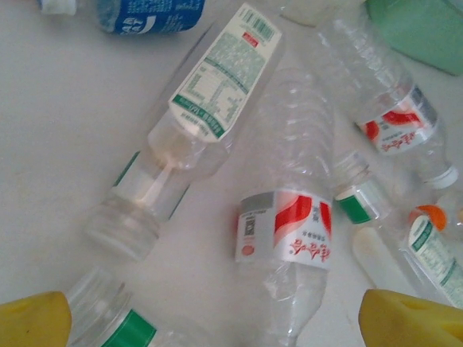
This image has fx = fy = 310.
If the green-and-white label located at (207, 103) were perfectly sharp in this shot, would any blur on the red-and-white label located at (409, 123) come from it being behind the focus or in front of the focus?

behind the focus

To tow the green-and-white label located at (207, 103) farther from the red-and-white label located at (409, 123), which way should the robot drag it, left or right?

left

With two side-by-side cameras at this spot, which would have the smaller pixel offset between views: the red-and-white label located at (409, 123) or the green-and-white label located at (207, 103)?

the red-and-white label

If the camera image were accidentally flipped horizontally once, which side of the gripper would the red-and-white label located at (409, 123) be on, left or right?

left

